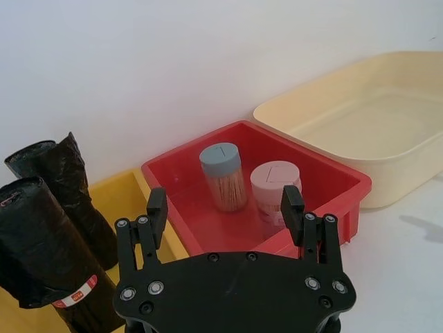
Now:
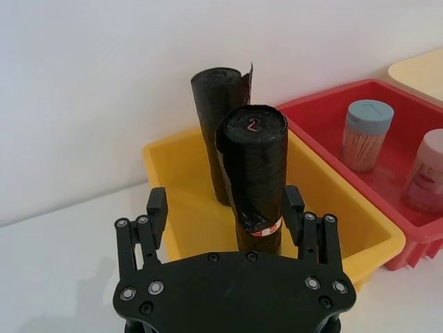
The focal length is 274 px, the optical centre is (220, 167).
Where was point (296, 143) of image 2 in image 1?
hidden
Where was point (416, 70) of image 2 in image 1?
[287, 107]
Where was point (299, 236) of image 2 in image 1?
on the gripper
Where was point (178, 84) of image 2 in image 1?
hidden
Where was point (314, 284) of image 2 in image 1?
on the gripper
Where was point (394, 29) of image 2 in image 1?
[252, 75]
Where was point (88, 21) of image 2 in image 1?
out of view
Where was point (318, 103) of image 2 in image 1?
[191, 151]
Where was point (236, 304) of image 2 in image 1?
on the gripper
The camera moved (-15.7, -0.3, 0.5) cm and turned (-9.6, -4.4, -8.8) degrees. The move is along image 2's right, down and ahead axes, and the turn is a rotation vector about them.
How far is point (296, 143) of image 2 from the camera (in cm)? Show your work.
Match in image 1: hidden, so can't triangulate
Depth by eye: about 33.9 cm
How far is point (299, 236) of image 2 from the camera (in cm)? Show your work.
Match in image 1: it moves with the camera, so can't triangulate
Depth by eye: about 15.0 cm
